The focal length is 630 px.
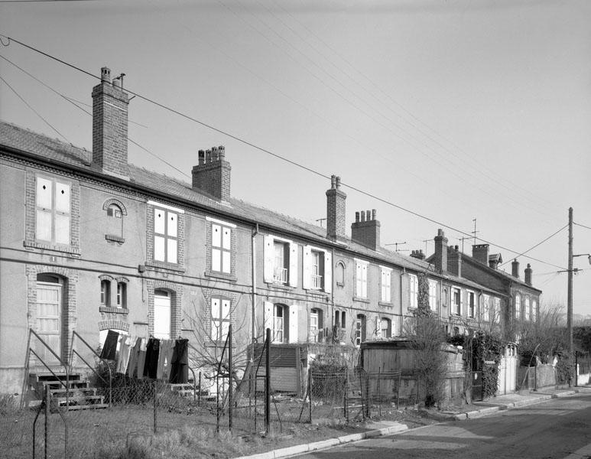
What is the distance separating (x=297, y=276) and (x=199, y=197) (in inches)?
257

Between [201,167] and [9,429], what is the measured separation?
17.0 metres

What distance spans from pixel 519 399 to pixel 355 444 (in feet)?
51.1

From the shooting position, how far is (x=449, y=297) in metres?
46.7

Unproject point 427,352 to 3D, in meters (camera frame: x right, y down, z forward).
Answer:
(4.82, 4.50, 23.11)

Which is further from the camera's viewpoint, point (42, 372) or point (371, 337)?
point (371, 337)

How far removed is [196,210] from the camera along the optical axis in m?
24.5

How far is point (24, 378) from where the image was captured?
18.1 metres

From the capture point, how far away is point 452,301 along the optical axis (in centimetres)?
4747

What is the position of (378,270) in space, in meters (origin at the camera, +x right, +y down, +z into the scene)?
(4.88, 2.42, 37.22)

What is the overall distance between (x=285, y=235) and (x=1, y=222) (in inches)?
551

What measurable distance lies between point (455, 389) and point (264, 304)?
8.73 m

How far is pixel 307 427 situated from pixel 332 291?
16082 millimetres

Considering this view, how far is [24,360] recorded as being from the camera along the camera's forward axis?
1817 centimetres

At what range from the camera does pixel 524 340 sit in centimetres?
3828

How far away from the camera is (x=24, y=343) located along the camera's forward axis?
59.6 ft

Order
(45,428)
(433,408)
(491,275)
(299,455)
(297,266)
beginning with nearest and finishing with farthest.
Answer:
1. (45,428)
2. (299,455)
3. (433,408)
4. (297,266)
5. (491,275)

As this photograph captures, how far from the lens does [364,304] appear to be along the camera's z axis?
1388 inches

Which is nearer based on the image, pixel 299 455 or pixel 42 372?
pixel 299 455

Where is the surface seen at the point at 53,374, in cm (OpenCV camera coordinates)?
(-705, 422, 1834)

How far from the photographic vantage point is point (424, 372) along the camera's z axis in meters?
23.0

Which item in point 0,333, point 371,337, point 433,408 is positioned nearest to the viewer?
point 0,333

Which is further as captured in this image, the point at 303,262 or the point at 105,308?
the point at 303,262
